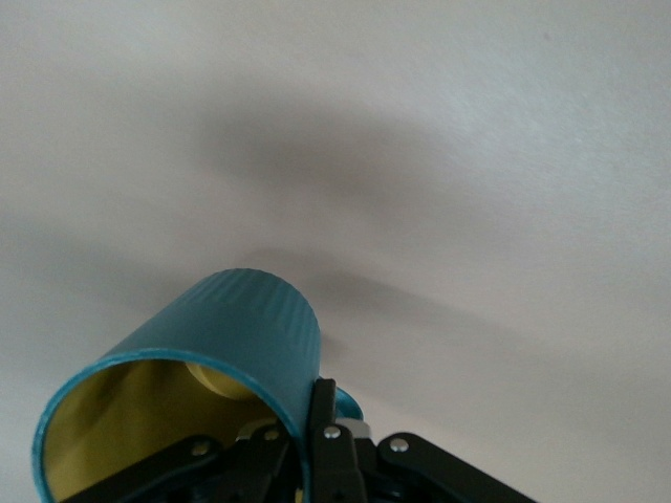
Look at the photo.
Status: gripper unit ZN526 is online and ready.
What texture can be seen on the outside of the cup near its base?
Short ridges or grooves
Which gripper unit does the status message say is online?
ZN526
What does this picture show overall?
A black robotic gripper holds a blue cup with a yellow interior above a plain pale surface.
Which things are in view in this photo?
A blue and yellow cup, a black gripper with metal screws, and a pale surface with shadows are in view.
How far off is the point at (542,89) from whoever took this picture? Use cm. Tell me briefly.
Close to 20.7 cm.
Need the farther of the point at (154,290) and the point at (560,139) from the camera. Tell me briefly.
The point at (154,290) is deeper.
What's the camera depth reading for the point at (352,403)? Use cm. Tell me briefly.
The camera is 22.3 cm from the point at (352,403).
